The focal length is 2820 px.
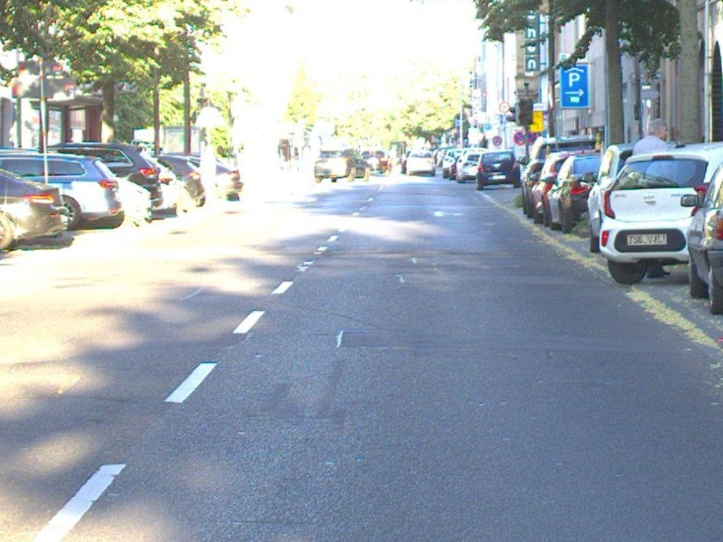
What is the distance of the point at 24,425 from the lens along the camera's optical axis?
14.8m

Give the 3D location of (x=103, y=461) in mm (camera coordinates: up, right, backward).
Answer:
(-868, -1180, -12944)

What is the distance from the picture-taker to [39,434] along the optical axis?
14.5m

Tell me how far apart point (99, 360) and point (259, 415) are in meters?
4.24

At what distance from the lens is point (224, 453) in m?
13.4

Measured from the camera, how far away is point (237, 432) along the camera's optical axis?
14271 millimetres

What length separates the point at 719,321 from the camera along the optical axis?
2380 centimetres

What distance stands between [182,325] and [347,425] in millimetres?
8057

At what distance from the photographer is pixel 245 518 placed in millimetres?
11097

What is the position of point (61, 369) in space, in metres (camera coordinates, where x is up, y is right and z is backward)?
(-0.64, -1.96, -18.50)

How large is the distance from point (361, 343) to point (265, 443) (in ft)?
21.9

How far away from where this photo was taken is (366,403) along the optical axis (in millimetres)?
15912

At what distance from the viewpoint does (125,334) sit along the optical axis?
22034 millimetres

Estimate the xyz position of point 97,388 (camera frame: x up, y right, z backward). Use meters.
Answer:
(-0.70, -1.58, -17.00)

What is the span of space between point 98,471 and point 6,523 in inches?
64.8

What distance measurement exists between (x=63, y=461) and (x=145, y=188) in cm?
4539

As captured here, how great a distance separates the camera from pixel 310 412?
1532 cm
